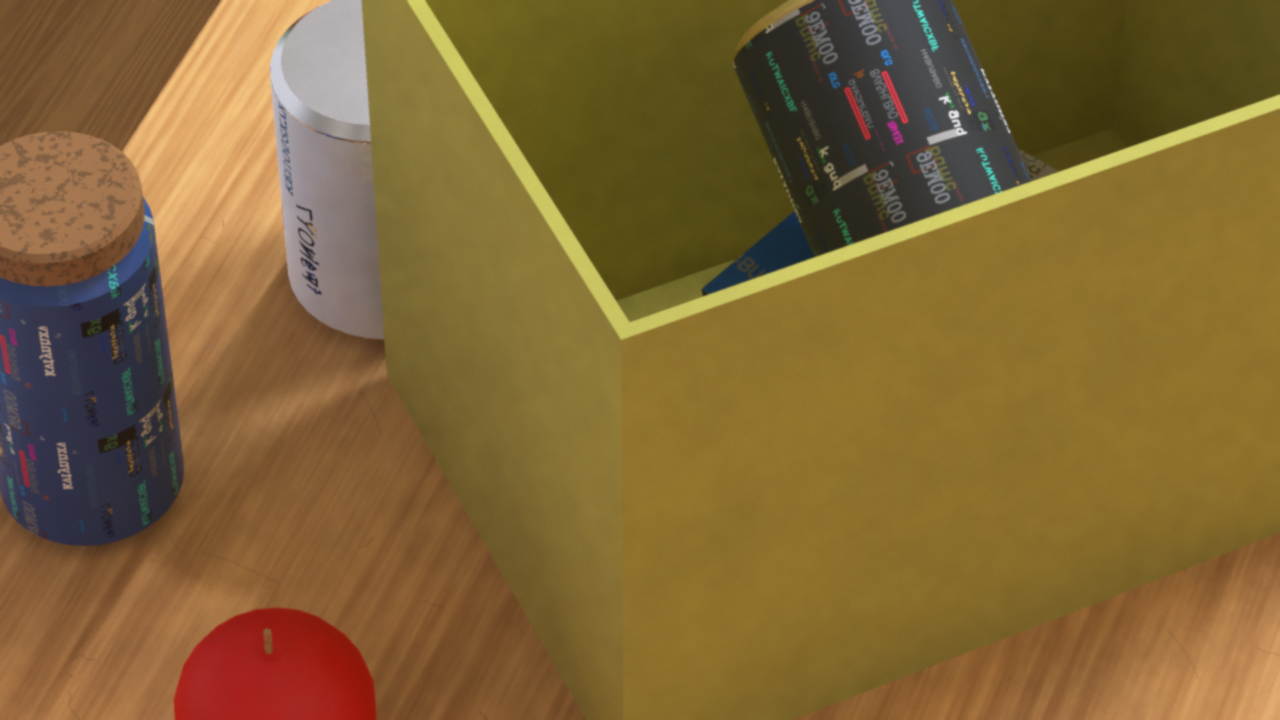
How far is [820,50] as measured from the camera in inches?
53.49

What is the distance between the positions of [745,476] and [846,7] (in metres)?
0.16

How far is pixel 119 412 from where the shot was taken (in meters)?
1.43

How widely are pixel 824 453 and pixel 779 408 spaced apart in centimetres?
3.4

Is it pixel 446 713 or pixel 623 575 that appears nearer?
pixel 623 575

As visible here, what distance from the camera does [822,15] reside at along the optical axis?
1.36 meters

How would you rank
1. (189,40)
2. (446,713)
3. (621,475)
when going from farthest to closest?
1. (189,40)
2. (446,713)
3. (621,475)

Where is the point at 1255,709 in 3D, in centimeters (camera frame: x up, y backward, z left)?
(-11.7, -143.3, -20.6)

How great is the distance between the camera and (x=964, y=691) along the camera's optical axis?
56.63 inches

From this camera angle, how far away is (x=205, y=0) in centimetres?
288.1

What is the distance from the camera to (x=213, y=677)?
1372 millimetres

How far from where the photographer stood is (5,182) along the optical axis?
54.76 inches

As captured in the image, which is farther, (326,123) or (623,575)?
(326,123)

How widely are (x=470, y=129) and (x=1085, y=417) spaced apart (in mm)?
224

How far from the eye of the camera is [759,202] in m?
1.55

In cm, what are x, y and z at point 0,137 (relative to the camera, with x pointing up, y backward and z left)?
(14.5, -279.5, 41.8)

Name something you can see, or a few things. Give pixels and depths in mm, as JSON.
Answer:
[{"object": "jar", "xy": [82, 345], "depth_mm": 1398}]

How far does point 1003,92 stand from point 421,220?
0.855ft
